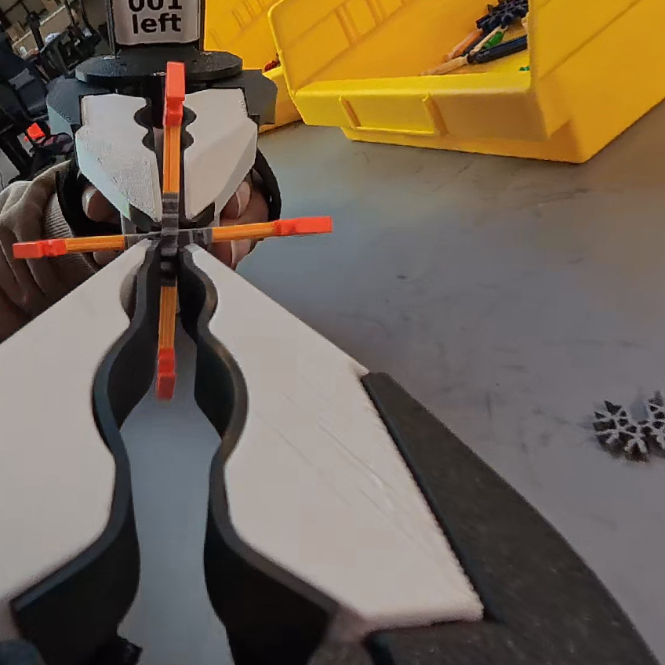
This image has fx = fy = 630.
Query: Please report the distance between the lens and pixel (552, 368). Report lengths in cm. Roughly is fine.
Result: about 23cm
Query: What's the distance from my viewpoint to pixel (152, 399)? Report lengths in cm. Roughly is fine.
Result: about 32cm
Query: Which is the more faraway one, pixel (526, 243) or pixel (121, 72)?
Result: pixel (526, 243)
Query: How far is pixel (460, 506) located from pixel (152, 399)? Report lengths in cm. Roughly is fine.
Result: about 26cm
Query: How long would a straight line from pixel (121, 72) to pixel (480, 398) be? Report lengths in cm. Roughly is fine.
Result: about 19cm
Query: Distance of pixel (460, 506) from camera < 5cm? Yes or no?
Result: no
Query: Estimate the distance that separates pixel (526, 243) and pixel (552, 368). Report lengths in cm. Roughly is fine.
Result: about 7cm
